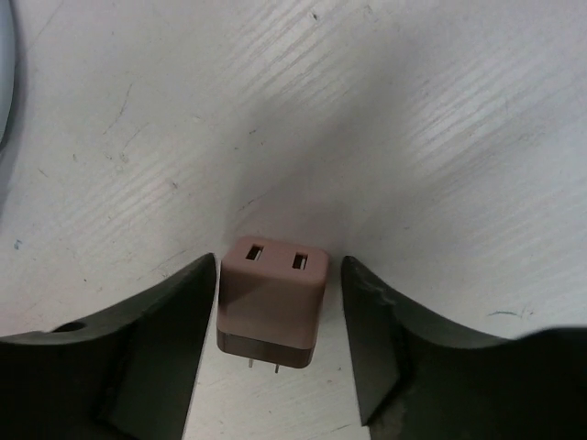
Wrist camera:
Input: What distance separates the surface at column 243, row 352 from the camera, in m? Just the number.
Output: 0.148
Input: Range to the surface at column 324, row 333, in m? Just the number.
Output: 0.171
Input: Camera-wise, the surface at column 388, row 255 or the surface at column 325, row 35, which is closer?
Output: surface at column 325, row 35
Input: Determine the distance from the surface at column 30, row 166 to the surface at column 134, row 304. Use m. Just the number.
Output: 0.107
